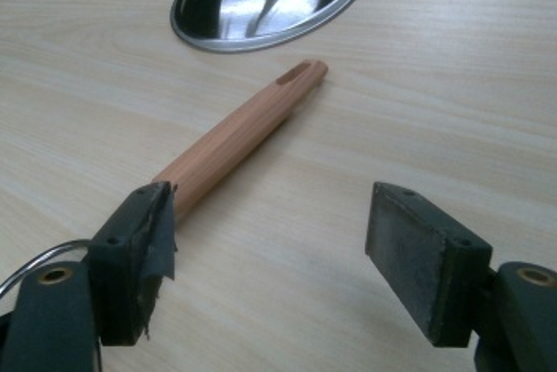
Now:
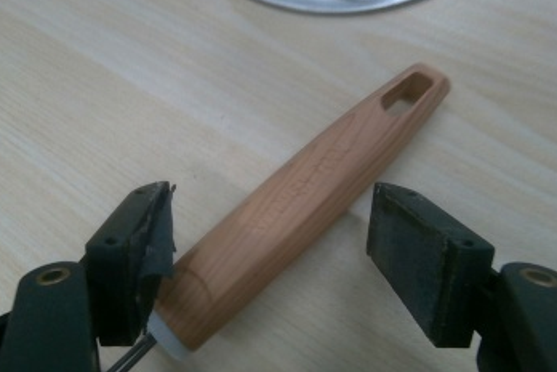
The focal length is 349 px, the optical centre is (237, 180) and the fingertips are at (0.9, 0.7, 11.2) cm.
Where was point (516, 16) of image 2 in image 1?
[374, 26]
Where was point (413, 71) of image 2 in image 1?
[303, 65]
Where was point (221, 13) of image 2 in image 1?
[190, 63]
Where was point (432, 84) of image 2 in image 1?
[310, 65]
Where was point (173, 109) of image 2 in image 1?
[160, 121]
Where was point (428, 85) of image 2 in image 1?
[307, 66]
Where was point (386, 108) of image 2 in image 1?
[281, 84]
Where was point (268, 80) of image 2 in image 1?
[219, 93]
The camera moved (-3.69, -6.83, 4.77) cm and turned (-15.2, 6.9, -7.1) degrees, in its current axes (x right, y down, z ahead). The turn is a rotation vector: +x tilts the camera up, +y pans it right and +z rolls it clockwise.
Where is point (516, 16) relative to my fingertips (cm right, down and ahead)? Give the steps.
Same point in image 1: (374, 26)
Lens distortion: small
Without the rotation = (374, 26) rotated by (15.2, -6.9, 7.1) degrees = (371, -72)
Disparity in x = 371 - 516 = -145 px
Pixels from centre = 371 - 237 = 134 px
Depth = (focal length × move right - pixels from centre × move ahead) / disparity = (349 × (-3.69) - 134 × 4.77) / (-145) = (-1287.81 - 639.18) / (-145) = -1926.99 / (-145) = 13.3 cm
Right of the camera = (x - centre x) × depth / focal length = (516 - 237) × 13.3 / 349 = 10.6 cm
Down from the camera = (y - centre y) × depth / focal length = (16 - 180) × 13.3 / 349 = -6.2 cm
Offset = (right, down, depth) - fingertips = (10.6, -6.2, 13.3) - (0.9, 0.7, 11.2) = (9.7, -6.9, 2.1) cm
Would the fingertips close on that exact spot? no
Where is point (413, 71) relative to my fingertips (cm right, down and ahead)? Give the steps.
Same point in image 1: (303, 65)
Lens distortion: small
Without the rotation = (303, 65) rotated by (15.2, -6.9, 7.1) degrees = (287, -39)
Disparity in x = 287 - 413 = -126 px
Pixels from centre = 287 - 237 = 50 px
Depth = (focal length × move right - pixels from centre × move ahead) / disparity = (349 × (-3.69) - 50 × 4.77) / (-126) = (-1287.81 - 238.5) / (-126) = -1526.31 / (-126) = 12.1 cm
Right of the camera = (x - centre x) × depth / focal length = (413 - 237) × 12.1 / 349 = 6.1 cm
Down from the camera = (y - centre y) × depth / focal length = (71 - 180) × 12.1 / 349 = -3.8 cm
Offset = (right, down, depth) - fingertips = (6.1, -3.8, 12.1) - (0.9, 0.7, 11.2) = (5.2, -4.5, 0.9) cm
Would the fingertips close on that exact spot? no
